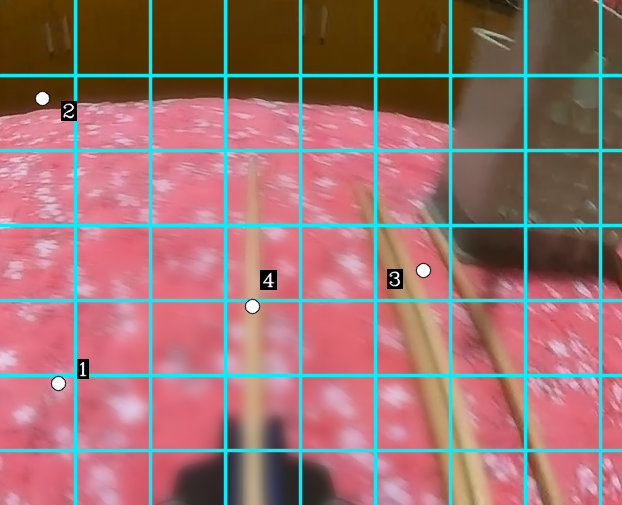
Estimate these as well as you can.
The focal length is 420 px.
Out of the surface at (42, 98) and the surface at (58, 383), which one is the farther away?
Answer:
the surface at (42, 98)
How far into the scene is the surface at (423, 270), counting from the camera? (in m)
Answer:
0.192 m
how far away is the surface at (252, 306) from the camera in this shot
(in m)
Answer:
0.147 m
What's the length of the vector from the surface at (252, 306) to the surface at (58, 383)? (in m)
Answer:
0.074 m
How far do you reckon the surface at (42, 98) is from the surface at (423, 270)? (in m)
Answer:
1.372 m
